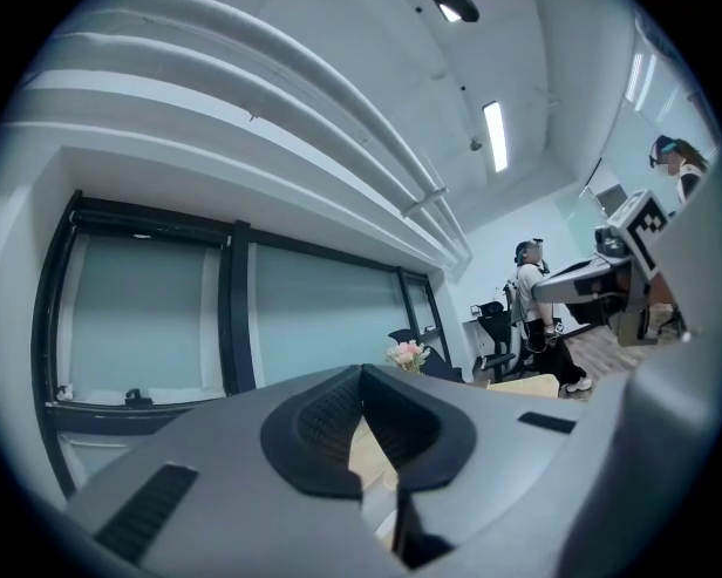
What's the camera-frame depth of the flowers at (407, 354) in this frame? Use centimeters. The camera is 67.1 centimeters from the flowers at (407, 354).
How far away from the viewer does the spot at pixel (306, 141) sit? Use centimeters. It's about 64.2 centimeters away.
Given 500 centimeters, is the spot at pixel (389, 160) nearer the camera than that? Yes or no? Yes
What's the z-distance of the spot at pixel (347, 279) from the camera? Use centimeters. 144.7 centimeters from the camera.
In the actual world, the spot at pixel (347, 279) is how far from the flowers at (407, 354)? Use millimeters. Roughly 898 millimeters.
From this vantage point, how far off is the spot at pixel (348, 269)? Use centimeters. The camera is 149.8 centimeters from the spot at pixel (348, 269).
